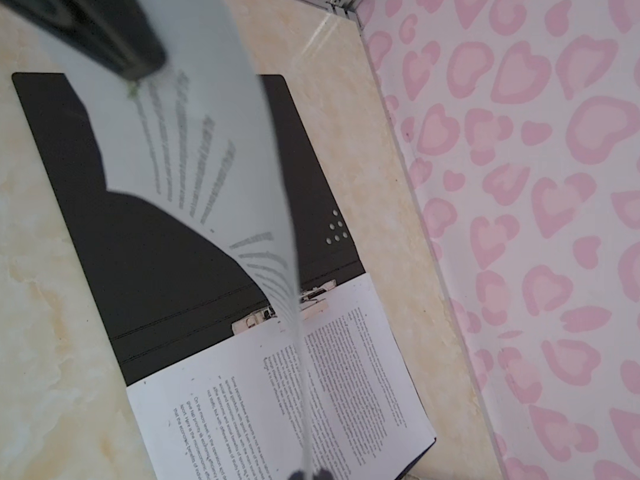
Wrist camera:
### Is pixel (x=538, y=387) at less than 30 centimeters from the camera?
No.

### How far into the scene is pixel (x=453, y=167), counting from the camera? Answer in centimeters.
About 62.2 centimeters.

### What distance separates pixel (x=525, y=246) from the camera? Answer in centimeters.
About 54.6 centimeters.

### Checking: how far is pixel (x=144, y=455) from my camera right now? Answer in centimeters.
About 30.4 centimeters.

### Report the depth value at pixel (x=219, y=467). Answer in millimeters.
About 330 millimeters.

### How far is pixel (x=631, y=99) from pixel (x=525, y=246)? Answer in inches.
About 7.4 inches.

